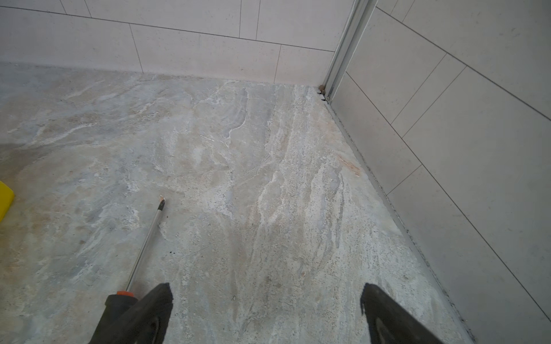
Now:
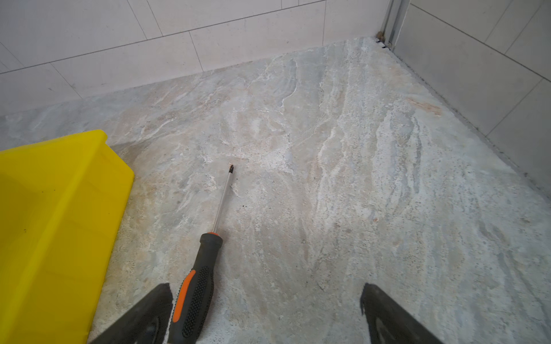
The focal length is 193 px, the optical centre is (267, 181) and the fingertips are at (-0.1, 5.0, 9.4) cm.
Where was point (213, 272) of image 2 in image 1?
[119, 342]
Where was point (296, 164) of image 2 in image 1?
[236, 207]
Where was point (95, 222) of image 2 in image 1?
out of view
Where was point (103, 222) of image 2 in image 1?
out of view
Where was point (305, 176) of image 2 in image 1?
[243, 221]
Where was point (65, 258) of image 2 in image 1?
out of view
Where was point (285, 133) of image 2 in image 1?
[229, 169]
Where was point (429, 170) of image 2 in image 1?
[347, 226]
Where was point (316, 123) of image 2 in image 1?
[260, 164]
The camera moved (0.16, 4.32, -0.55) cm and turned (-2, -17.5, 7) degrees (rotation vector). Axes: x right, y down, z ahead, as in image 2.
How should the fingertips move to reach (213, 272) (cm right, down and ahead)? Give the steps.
In image 1: (119, 342)
Lens distortion: small
Without the rotation = (119, 342) rotated by (2, 17.5, -7) degrees = (215, 320)
Parallax in y = 320 − 272 = 48 px
Pixels from centre = 320 − 181 = 139 px
Depth = (focal length × move down − pixels from centre × move ahead) / parallax = (193 × 4.32 − 139 × (-0.55)) / 48 = (833.76 − (-76.45)) / 48 = 910.21 / 48 = 19.0 cm
Right of the camera ≈ -5.3 cm
Down from the camera ≈ 8.3 cm
From the fingertips = (right, down, depth) − fingertips = (-5.3, 8.3, 19.0) − (-0.1, 5.0, 9.4) = (-5.2, 3.3, 9.6) cm
Between the fingers? no
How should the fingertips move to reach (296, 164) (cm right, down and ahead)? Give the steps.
In image 1: (236, 207)
Lens distortion: small, but non-square pixels can throw off triangulation
Depth by eye ≈ 25.8 cm
Right of the camera ≈ 3.9 cm
Down from the camera ≈ -2.1 cm
From the fingertips = (right, down, depth) − fingertips = (3.9, -2.1, 25.8) − (-0.1, 5.0, 9.4) = (4.0, -7.1, 16.4) cm
Between the fingers? no
